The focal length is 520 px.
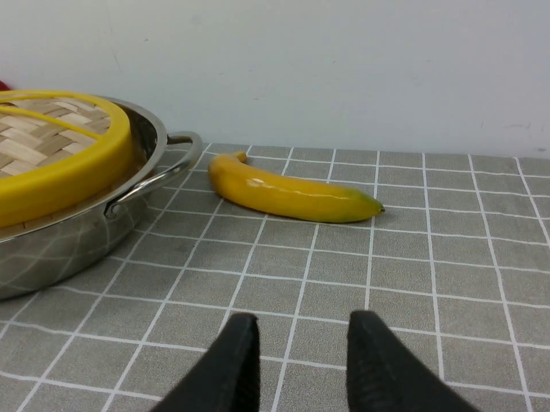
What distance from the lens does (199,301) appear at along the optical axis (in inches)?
14.97

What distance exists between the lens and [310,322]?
1.166 feet

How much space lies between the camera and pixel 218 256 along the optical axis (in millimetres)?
426

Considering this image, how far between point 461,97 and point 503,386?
327 millimetres

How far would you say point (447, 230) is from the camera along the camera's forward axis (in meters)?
0.439

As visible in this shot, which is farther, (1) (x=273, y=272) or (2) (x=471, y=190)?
(2) (x=471, y=190)

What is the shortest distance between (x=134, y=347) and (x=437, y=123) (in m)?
0.388

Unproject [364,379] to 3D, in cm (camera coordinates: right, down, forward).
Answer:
(1.7, 3.3, 9.9)

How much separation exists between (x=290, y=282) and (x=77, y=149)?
7.58 inches

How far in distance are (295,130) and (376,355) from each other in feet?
1.697

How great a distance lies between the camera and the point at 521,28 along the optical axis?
0.490m

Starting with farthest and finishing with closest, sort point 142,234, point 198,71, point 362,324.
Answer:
1. point 198,71
2. point 142,234
3. point 362,324

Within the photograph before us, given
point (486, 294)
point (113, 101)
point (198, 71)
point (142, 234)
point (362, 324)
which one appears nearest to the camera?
point (362, 324)

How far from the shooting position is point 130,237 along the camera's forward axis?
455 millimetres

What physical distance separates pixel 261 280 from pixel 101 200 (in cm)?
13.1

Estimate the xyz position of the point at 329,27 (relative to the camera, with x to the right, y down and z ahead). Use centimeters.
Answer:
(5.5, -18.0, 52.5)

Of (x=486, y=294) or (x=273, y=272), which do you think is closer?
(x=486, y=294)

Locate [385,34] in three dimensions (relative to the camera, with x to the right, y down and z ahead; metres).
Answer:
(0.110, -0.171, 0.517)

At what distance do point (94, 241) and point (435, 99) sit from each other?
0.366 m

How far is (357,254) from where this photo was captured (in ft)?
1.374

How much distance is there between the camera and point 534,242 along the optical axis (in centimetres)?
41.7

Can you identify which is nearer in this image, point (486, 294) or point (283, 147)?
point (486, 294)

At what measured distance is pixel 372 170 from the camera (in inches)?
21.22
